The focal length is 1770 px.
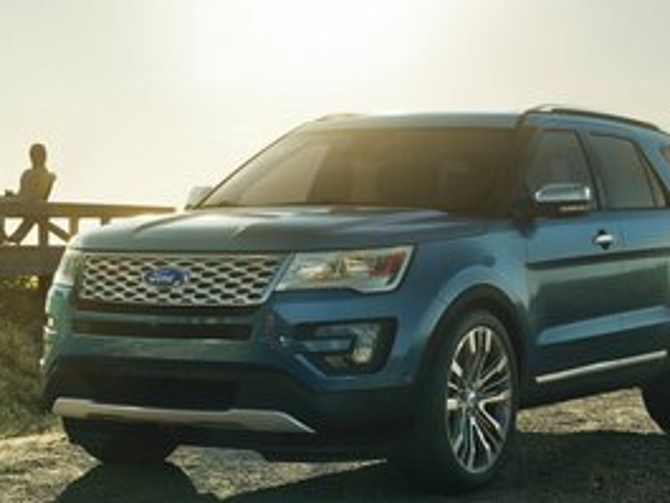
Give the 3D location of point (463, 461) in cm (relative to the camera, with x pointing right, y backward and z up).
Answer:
(62, -850, -100)

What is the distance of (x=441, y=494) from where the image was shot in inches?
334

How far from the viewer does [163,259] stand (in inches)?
324

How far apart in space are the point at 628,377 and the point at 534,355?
1.37m

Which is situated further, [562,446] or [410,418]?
[562,446]

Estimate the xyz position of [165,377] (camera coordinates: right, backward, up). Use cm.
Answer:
(-78, -811, -58)

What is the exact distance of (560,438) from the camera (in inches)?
443

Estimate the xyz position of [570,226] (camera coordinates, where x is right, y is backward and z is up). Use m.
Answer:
(1.26, -9.59, 0.14)

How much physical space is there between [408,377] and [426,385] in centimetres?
11

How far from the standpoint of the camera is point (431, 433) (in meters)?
8.18

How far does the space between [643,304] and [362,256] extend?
2.88 meters

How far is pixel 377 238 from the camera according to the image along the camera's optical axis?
321 inches

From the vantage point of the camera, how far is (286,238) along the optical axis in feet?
26.5

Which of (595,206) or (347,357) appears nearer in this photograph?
(347,357)

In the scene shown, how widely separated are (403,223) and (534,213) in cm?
101

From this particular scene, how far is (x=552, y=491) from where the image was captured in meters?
8.83

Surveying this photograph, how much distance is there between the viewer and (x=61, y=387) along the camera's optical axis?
8.48 metres

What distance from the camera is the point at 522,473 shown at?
9461 mm

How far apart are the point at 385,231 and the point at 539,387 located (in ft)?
4.89

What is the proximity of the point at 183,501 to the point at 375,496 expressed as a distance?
3.08 feet
